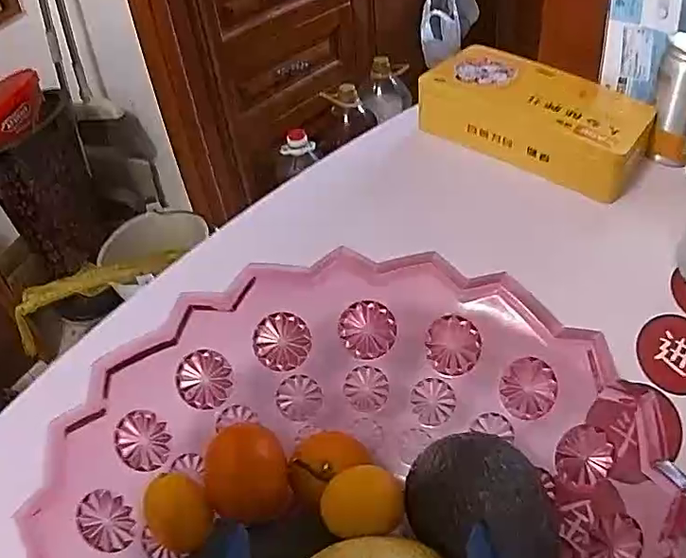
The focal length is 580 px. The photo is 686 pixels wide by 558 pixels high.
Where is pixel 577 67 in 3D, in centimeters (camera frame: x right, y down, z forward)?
(22.9, -22.0, 52.1)

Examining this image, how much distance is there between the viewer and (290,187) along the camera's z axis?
1.473ft

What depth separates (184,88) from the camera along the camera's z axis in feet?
3.534

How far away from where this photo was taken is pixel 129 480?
0.792 ft

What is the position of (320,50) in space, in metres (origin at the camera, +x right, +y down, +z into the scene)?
(-0.059, -0.588, 1.404)

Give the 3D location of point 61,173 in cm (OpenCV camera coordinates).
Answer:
(-59.4, -24.4, 112.4)

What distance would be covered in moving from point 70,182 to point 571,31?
3.389 ft

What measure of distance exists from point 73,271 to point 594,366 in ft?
4.095

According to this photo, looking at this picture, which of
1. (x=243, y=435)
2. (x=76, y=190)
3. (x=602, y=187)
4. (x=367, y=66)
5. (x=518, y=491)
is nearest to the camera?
(x=518, y=491)

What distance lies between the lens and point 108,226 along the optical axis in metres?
1.334

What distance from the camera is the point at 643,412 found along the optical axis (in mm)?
213

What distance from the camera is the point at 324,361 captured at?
11.39 inches

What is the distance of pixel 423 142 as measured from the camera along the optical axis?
1.567ft

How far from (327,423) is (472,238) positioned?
0.581ft

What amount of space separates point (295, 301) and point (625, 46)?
0.391m

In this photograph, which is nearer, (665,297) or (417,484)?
(417,484)

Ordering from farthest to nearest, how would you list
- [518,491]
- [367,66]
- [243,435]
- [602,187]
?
[367,66] → [602,187] → [243,435] → [518,491]

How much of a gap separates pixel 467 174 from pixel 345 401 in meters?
0.234

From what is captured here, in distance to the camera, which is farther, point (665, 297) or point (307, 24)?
point (307, 24)

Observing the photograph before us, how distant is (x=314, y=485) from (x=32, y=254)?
1259 millimetres

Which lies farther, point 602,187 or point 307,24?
point 307,24

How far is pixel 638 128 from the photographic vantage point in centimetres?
40.2

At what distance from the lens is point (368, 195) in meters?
0.433
